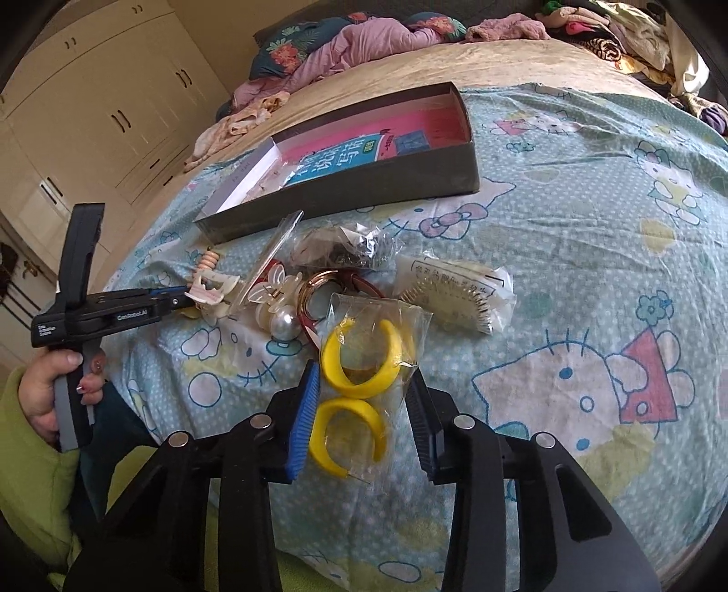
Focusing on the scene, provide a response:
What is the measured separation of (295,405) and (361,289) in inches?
3.84

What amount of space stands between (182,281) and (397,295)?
0.26 meters

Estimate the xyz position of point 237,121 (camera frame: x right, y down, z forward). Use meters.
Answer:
(-0.501, -0.719, 0.882)

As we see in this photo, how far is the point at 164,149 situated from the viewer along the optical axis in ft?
5.47

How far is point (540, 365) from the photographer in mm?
108

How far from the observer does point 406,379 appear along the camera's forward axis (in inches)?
4.28

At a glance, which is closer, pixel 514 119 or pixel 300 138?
pixel 514 119

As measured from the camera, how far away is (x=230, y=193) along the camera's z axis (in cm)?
33.0

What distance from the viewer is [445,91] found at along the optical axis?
285 millimetres

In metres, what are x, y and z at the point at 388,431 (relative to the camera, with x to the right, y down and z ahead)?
(0.011, 0.054, 0.104)

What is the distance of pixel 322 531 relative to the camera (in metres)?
0.10

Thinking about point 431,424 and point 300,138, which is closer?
point 431,424

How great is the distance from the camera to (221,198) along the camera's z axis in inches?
12.42

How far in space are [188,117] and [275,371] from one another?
2.82 meters

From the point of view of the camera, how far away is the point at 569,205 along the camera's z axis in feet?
0.46

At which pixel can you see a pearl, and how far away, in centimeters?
(278, 305), 17.0 centimeters

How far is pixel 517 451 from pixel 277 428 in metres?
0.07

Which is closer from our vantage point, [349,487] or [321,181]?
[349,487]

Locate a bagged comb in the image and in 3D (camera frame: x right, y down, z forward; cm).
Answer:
[460,292], at (4.8, -0.3, 13.0)
